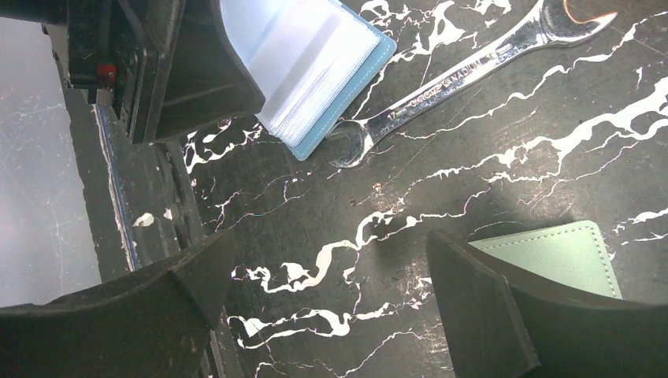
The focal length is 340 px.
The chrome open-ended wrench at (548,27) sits 17.2 cm from the gripper's fingertips.
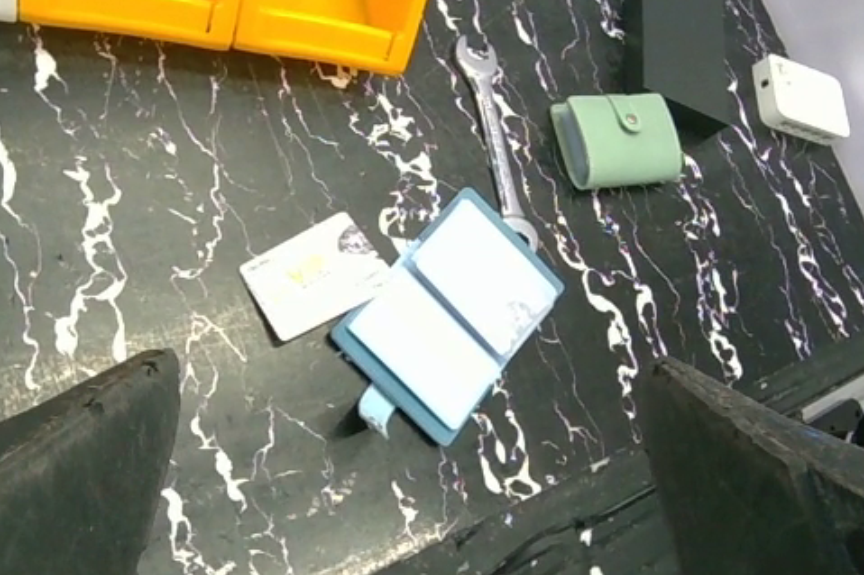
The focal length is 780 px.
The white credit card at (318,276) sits 35.0 cm from the gripper's fingertips.
